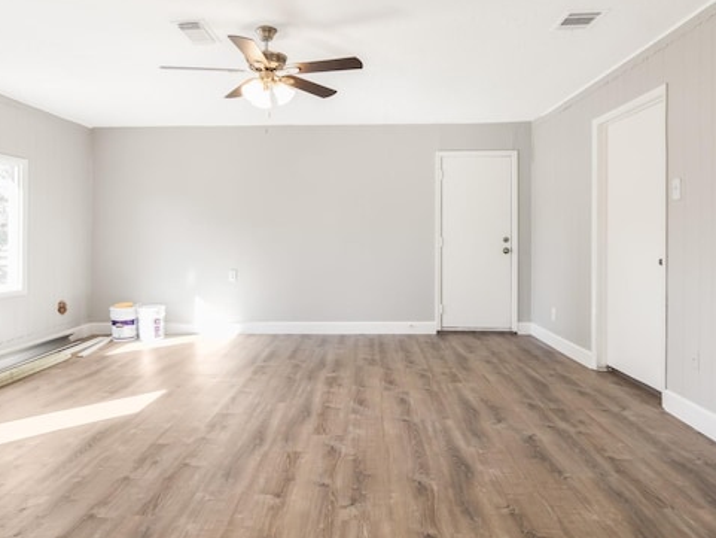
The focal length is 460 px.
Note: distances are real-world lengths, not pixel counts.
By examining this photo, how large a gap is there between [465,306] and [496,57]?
9.62 ft

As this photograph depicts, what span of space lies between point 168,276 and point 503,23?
14.4 feet

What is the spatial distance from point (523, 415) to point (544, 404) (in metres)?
0.30

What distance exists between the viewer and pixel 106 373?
12.4 feet

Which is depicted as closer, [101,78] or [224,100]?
[101,78]

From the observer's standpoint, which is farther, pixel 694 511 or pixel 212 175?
pixel 212 175

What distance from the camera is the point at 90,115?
477cm

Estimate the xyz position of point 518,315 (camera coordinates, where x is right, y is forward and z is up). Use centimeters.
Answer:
(187, 556, -53)

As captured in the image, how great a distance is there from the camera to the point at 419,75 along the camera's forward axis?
381cm

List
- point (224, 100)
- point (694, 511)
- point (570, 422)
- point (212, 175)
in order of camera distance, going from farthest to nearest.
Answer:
1. point (212, 175)
2. point (224, 100)
3. point (570, 422)
4. point (694, 511)

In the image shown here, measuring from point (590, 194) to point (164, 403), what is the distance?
3.93m

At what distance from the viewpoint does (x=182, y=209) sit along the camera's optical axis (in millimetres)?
5359

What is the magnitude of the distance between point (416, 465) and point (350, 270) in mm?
3303

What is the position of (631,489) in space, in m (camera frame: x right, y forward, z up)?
(1.23, 2.20, -0.99)

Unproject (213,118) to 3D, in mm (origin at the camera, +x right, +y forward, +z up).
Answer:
(-1648, 5008, 1714)

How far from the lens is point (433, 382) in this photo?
3728 mm

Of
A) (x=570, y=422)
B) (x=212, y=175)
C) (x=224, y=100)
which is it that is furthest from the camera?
(x=212, y=175)

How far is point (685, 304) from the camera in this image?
9.98 ft

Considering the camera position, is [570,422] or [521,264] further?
[521,264]

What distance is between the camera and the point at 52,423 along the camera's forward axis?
2.73m

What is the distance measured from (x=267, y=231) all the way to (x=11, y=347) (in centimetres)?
284

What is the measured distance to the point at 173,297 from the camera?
212 inches

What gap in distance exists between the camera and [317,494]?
2057 mm
